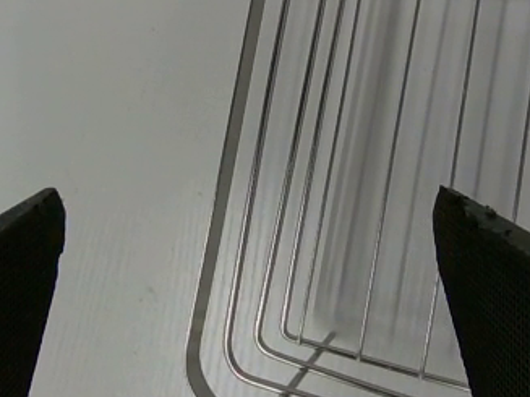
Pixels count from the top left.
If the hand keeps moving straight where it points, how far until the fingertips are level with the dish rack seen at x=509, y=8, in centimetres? 17.8cm
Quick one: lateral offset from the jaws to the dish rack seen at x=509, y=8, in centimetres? right: 13.9cm
